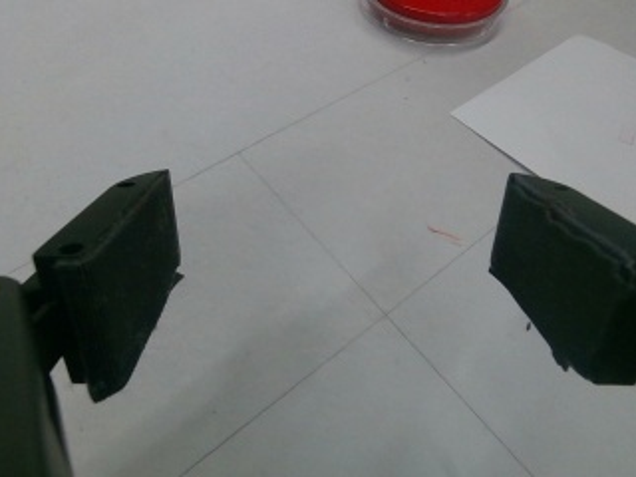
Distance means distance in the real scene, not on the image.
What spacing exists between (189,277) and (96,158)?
7.3 cm

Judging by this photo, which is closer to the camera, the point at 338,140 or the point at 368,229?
the point at 368,229

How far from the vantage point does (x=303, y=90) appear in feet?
0.68

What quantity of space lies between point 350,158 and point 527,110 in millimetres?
91

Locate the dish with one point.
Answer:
(436, 18)

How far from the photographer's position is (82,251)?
0.07 m

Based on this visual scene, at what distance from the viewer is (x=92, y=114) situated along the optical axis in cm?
19.2

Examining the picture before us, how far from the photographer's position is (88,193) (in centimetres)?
16.8

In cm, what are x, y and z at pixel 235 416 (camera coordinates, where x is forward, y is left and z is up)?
(12.8, 2.5, -5.3)

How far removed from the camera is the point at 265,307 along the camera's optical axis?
147 millimetres

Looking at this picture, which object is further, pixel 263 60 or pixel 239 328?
pixel 263 60

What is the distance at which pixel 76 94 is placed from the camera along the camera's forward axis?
19.9 cm

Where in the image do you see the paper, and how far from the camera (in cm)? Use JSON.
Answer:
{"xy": [603, 128], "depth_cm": 20.0}

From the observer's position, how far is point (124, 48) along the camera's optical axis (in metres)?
0.22

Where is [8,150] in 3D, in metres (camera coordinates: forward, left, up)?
(0.179, 0.131, 0.038)

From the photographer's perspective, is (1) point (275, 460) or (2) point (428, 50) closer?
(1) point (275, 460)

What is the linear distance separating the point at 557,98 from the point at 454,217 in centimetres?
9.5

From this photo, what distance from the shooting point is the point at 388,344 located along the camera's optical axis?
142 mm

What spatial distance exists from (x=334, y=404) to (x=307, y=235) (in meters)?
0.06
